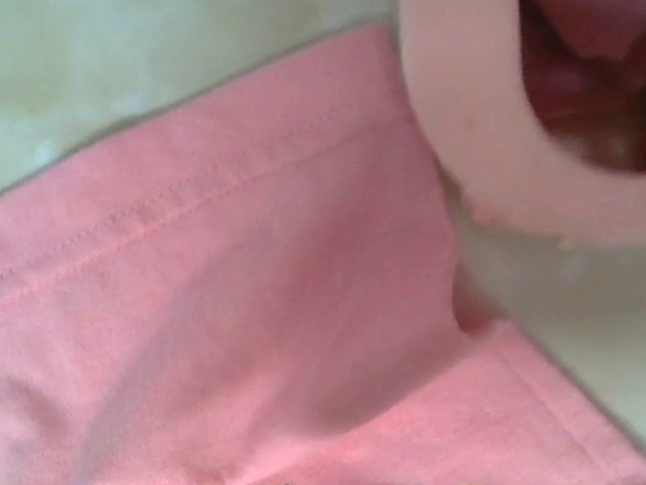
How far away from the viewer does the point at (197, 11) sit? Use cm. 14.7 cm
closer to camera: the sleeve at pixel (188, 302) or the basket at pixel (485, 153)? the basket
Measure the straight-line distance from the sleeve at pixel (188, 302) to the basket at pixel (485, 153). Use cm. 10.0 cm
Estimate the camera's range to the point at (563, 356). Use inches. 5.1 in
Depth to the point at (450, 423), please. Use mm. 131 mm
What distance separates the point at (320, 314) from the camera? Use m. 0.137 m
